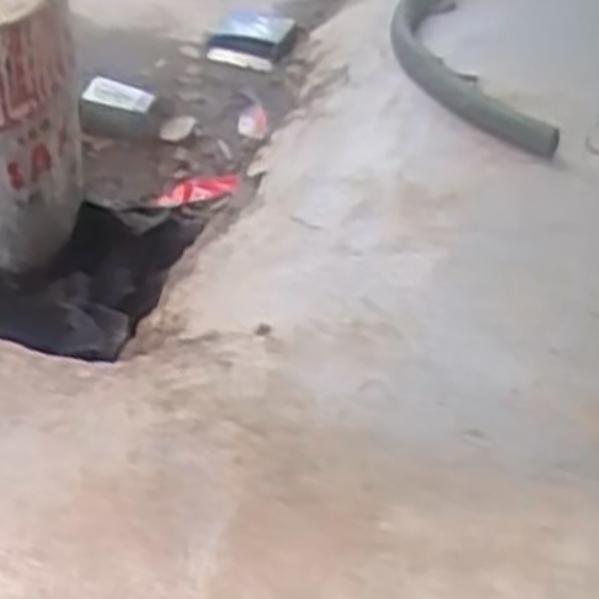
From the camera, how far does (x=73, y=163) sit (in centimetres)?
115.9

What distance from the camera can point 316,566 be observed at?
67.1 centimetres

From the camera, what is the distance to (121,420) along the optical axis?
821 millimetres

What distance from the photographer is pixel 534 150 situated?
113.5 cm

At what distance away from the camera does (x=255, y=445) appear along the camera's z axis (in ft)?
2.516

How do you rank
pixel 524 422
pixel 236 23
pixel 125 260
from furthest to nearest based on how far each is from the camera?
1. pixel 236 23
2. pixel 125 260
3. pixel 524 422

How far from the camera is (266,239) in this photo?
3.625 feet

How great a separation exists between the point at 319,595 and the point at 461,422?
7.41 inches

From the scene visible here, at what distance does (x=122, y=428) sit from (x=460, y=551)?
266 millimetres

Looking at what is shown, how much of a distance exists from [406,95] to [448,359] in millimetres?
492

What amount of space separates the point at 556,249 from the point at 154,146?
760 mm

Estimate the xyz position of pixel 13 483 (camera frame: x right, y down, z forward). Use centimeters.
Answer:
(-19.8, 12.8, 77.0)

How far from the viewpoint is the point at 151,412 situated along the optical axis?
0.824 metres

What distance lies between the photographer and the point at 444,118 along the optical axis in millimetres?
1192

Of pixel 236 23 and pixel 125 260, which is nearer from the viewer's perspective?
pixel 125 260

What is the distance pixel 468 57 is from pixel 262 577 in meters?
0.842

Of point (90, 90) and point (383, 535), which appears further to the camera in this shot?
point (90, 90)

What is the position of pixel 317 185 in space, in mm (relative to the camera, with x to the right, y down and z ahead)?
(18, -115, 1142)

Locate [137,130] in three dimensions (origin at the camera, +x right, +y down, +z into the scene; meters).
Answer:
(-0.235, -0.245, 1.631)

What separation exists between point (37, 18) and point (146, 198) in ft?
1.383

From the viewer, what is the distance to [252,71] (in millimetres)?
1885

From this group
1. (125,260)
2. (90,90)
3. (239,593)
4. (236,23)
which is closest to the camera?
(239,593)

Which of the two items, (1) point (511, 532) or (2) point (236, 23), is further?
(2) point (236, 23)
